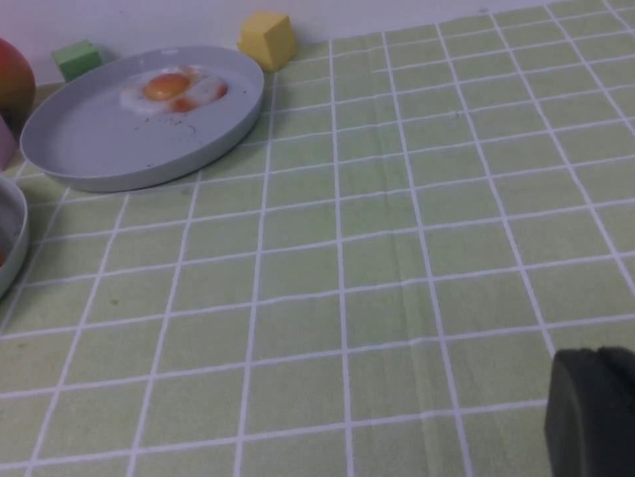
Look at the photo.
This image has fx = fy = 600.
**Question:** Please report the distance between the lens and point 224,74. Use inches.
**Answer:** 20.5

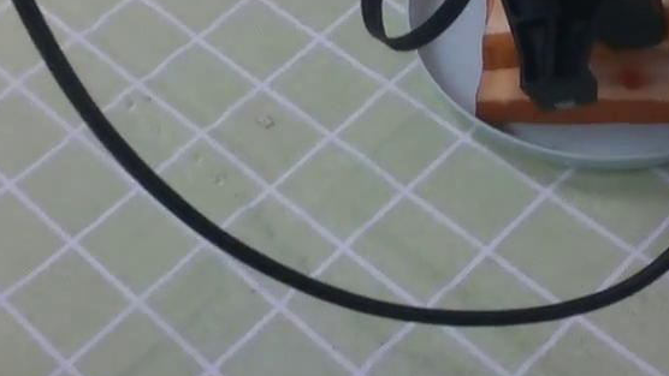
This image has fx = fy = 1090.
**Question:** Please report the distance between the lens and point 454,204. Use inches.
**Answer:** 18.8

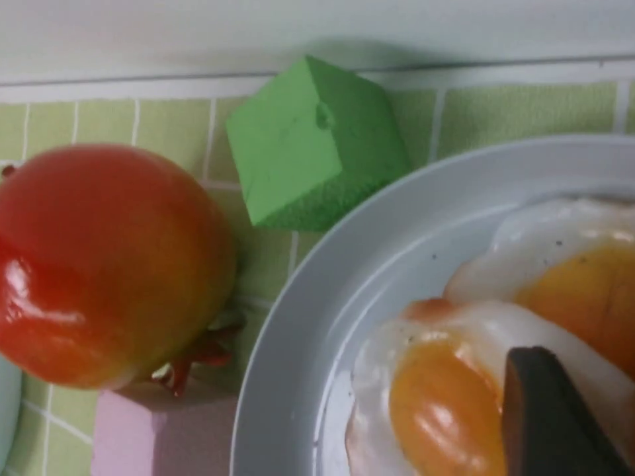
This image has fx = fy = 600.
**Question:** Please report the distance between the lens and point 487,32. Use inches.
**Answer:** 5.6

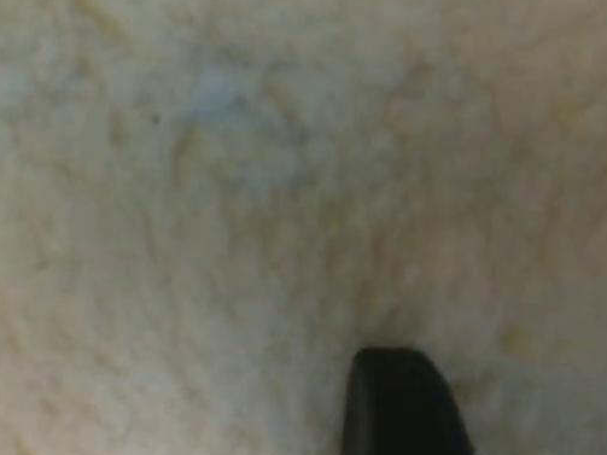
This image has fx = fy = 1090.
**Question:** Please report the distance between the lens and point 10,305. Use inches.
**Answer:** 4.6

